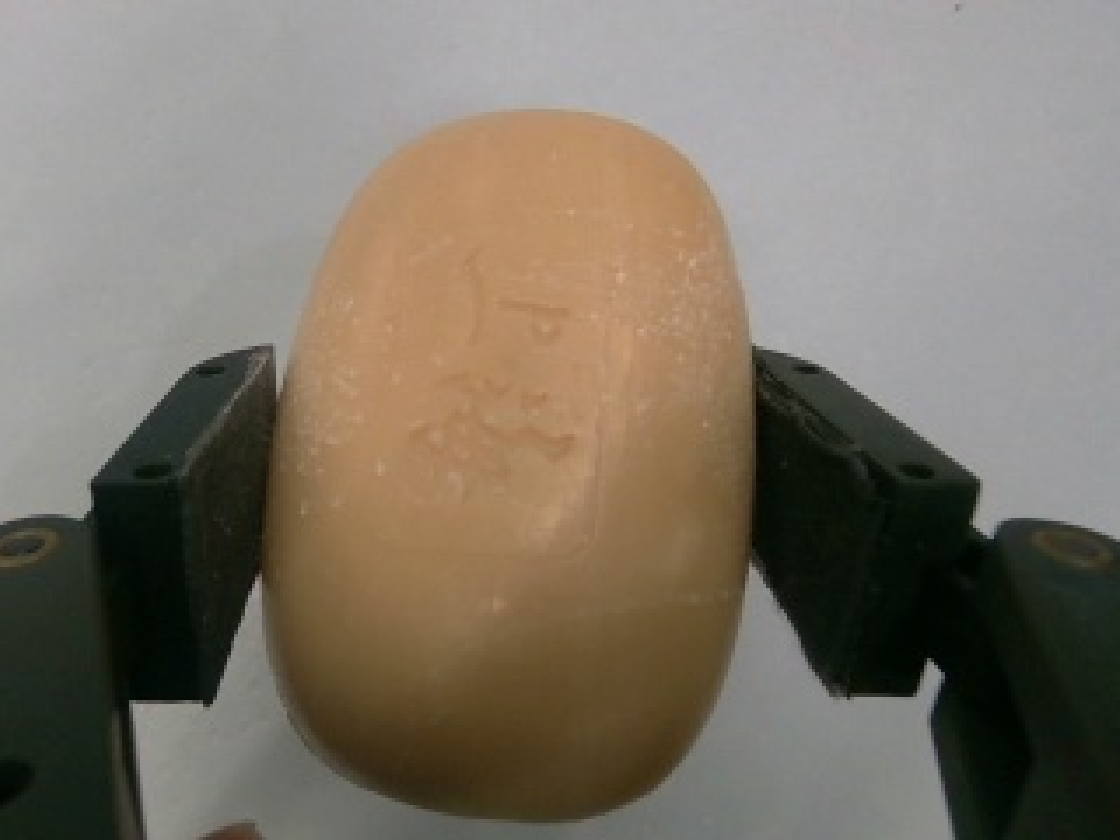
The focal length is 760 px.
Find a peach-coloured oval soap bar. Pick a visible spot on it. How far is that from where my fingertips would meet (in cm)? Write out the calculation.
Where the fingertips would meet: pixel (485, 387), depth: about 10.8 cm
Peach-coloured oval soap bar: pixel (516, 463), depth: about 7.5 cm
Ahead = object depth - fingertip depth = 7.5 - 10.8 = -3.3 cm
Right of the fingertips: about 0.2 cm
Down from the fingertips: about 0.9 cm
Straight-line distance = sqrt(ahead^2 + right^2 + down^2) = sqrt((-3.3)^2 + 0.2^2 + 0.9^2) = 3.4 cm
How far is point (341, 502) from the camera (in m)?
0.078
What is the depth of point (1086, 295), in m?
0.152
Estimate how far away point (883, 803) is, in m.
0.140
